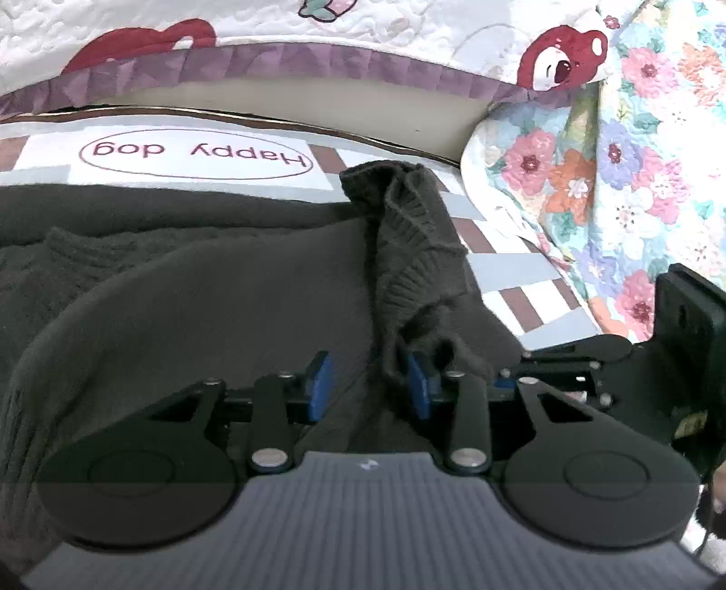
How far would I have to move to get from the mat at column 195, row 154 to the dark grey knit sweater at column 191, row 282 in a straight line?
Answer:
20.2 centimetres
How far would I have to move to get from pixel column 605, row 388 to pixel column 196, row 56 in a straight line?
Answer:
46.8 centimetres
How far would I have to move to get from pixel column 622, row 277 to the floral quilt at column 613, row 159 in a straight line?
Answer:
25.8 centimetres
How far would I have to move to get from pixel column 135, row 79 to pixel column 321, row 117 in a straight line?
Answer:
26.5 centimetres
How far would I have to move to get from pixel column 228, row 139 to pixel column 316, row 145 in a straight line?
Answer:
12.3 centimetres
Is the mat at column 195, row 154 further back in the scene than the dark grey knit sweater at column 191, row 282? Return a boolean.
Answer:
true
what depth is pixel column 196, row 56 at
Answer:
28.7 centimetres
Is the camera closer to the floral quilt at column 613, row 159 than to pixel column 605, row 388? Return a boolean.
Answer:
false
